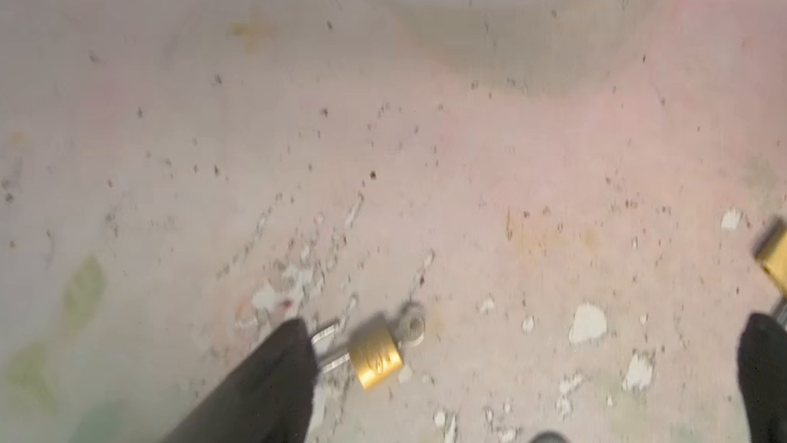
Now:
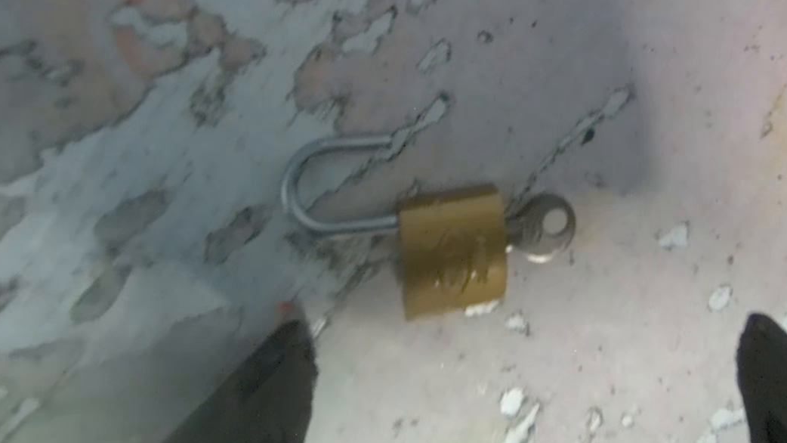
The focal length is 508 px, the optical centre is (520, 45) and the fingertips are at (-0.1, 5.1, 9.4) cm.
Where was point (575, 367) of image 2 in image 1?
[465, 389]
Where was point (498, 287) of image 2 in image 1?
[400, 361]
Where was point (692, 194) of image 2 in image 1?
[486, 281]
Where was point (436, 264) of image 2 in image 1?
[366, 360]
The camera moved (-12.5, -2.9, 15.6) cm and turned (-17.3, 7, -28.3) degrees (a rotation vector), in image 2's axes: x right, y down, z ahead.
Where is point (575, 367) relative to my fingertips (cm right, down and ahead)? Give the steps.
Match in image 1: (465, 389)
Lens distortion: small
With the camera's turn undone = (465, 389) rotated by (17.3, -7, 28.3) degrees = (306, 139)
Parallax in x = 306 - 575 = -269 px
Pixels from centre = 306 - 520 = -214 px
Depth = (focal length * move right - pixels from centre * move ahead) / parallax = (508 * (-12.5) - (-214) * 15.6) / (-269) = (-6350 - (-3338.4)) / (-269) = -3011.6 / (-269) = 11.2 cm
Right of the camera ~ 1.2 cm
Down from the camera ~ 6.6 cm
From the fingertips = (right, down, depth) - fingertips = (1.2, 6.6, 11.2) - (-0.1, 5.1, 9.4) = (1.3, 1.5, 1.8) cm
Between the fingers? no
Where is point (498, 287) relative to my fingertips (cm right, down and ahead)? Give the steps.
Match in image 1: (400, 361)
Lens distortion: small, but non-square pixels can throw off triangulation
Estimated depth ~ 9.9 cm
Right of the camera ~ -0.4 cm
Down from the camera ~ 4.4 cm
From the fingertips = (right, down, depth) - fingertips = (-0.4, 4.4, 9.9) - (-0.1, 5.1, 9.4) = (-0.3, -0.7, 0.5) cm
Between the fingers? maybe
